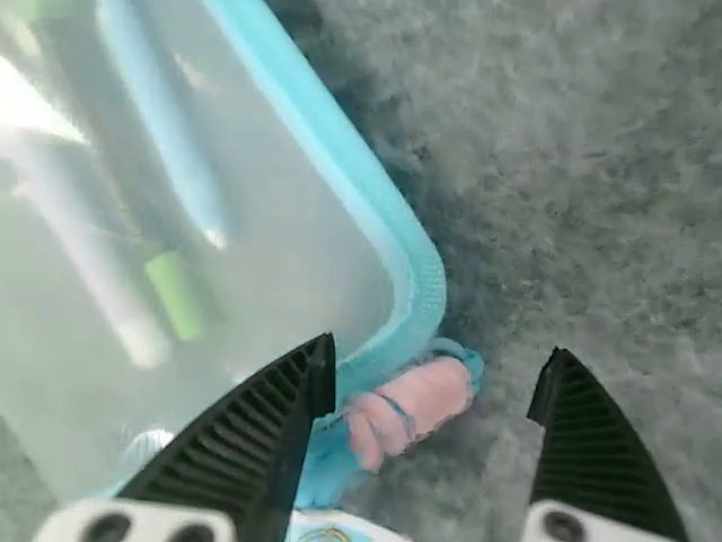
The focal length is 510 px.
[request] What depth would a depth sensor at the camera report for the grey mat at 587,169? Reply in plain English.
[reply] Estimated at 16.0cm.
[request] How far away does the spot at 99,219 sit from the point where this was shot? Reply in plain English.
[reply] Depth: 21.2cm.
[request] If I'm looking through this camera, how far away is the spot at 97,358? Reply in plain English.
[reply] Roughly 22.3cm.
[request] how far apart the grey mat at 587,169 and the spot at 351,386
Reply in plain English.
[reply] About 9.9cm.
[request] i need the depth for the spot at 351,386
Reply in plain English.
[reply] I'd estimate 15.7cm.
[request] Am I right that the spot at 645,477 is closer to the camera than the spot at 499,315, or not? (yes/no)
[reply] Yes.
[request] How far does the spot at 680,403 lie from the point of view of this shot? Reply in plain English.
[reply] 16.0cm, roughly.
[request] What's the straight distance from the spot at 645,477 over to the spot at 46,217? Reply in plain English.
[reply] Around 22.9cm, point to point.
